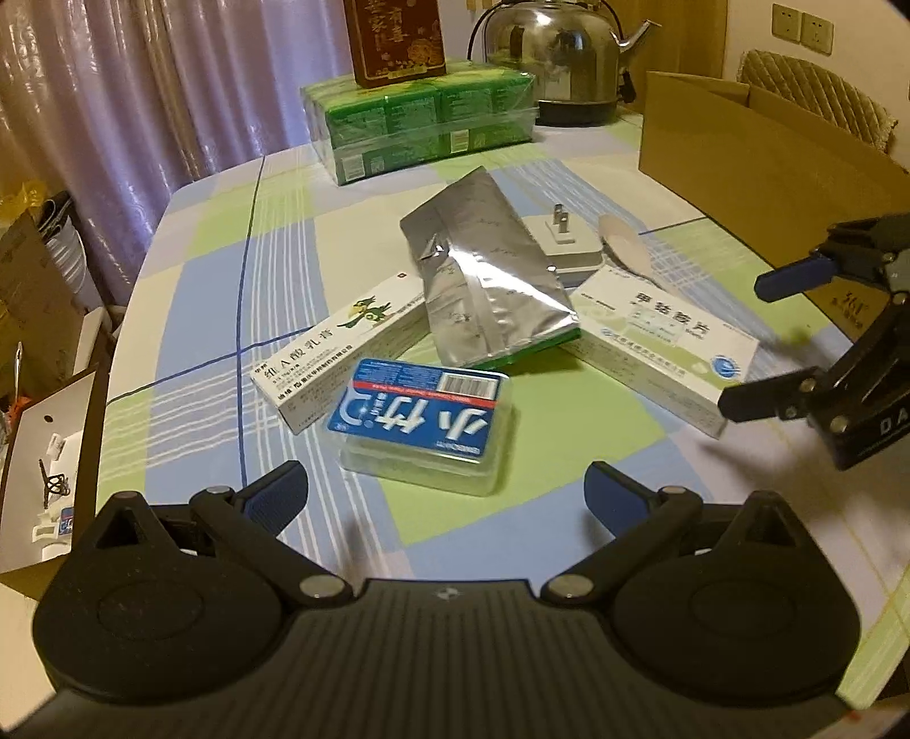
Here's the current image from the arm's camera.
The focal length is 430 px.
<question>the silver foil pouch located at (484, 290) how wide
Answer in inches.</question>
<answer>About 3.1 inches</answer>
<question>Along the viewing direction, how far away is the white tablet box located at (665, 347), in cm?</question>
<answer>About 21.8 centimeters</answer>
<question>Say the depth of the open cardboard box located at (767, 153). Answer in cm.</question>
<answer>About 25.6 centimeters</answer>
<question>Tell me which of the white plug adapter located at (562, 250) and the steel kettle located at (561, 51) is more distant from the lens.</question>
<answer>The steel kettle</answer>
